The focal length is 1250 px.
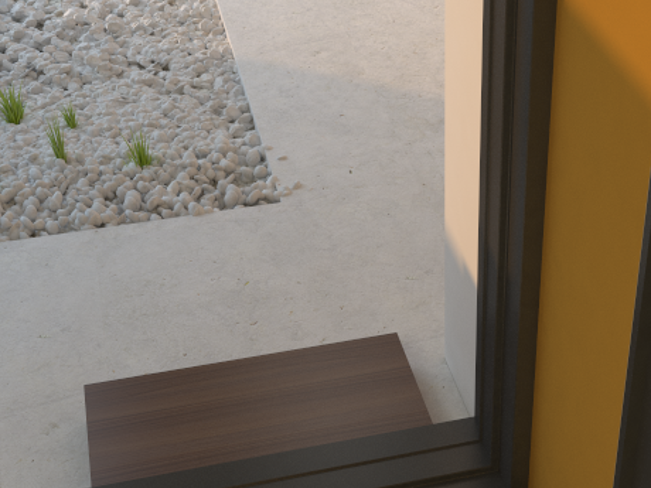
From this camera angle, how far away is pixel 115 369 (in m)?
2.97

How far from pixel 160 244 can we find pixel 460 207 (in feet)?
3.63

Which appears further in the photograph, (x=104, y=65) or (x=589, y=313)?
(x=104, y=65)

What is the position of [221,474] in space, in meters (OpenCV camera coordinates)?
(-0.20, 0.45, 2.46)

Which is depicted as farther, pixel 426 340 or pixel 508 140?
pixel 426 340

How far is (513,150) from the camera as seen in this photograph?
2.00 metres

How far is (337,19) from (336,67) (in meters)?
0.38

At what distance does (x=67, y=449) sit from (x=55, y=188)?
1.11 meters

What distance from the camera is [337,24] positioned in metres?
4.49

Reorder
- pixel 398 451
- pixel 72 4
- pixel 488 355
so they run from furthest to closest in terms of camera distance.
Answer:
pixel 72 4 → pixel 398 451 → pixel 488 355

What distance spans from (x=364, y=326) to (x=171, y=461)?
69 cm

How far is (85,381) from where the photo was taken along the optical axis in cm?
294

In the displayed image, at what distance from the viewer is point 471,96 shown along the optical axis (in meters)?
2.34

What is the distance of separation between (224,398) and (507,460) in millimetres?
680

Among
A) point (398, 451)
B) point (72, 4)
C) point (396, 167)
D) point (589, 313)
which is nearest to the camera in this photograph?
point (589, 313)

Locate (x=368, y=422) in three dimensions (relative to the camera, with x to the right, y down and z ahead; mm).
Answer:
(91, 376, 2618)

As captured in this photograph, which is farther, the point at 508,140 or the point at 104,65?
the point at 104,65

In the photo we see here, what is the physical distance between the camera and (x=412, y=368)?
2910 millimetres

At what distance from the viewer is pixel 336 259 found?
10.8 feet

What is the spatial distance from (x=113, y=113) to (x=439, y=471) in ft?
6.66

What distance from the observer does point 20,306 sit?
3201 mm

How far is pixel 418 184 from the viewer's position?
11.8 ft

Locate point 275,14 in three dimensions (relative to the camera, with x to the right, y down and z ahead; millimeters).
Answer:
(-173, -815, 4581)
